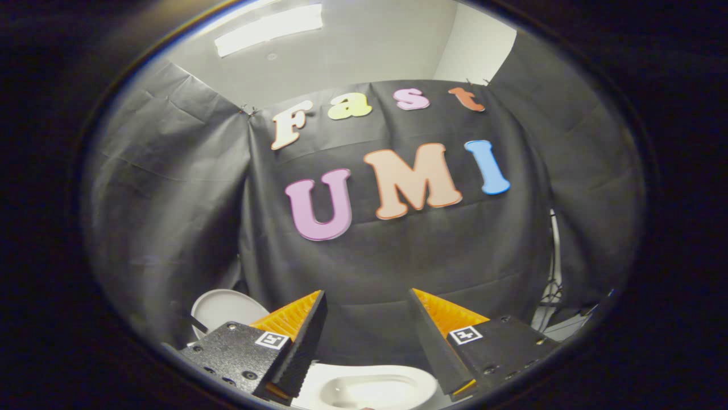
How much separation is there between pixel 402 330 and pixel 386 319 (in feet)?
0.284

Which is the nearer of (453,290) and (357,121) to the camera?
(453,290)

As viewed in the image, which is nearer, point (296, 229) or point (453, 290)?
point (453, 290)

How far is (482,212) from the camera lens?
2.044 feet

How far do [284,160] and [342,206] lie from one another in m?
0.432

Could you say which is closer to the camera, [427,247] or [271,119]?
[427,247]

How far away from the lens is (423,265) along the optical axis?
594 millimetres

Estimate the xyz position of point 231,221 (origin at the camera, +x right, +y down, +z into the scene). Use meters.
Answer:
(-0.611, 0.065, 0.638)

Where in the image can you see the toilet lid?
(224,310)

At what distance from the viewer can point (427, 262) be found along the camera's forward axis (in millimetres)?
595

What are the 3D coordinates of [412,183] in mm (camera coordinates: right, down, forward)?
(166, -114, 685)

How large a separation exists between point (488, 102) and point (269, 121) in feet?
4.765

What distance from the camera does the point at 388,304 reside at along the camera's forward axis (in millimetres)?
561

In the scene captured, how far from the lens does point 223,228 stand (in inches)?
22.56

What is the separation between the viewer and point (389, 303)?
563 mm

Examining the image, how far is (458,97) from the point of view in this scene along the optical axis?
2.773 feet

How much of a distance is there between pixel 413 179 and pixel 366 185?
184 mm

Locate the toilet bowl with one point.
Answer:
[369, 390]

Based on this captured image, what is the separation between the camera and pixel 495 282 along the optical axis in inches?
20.94
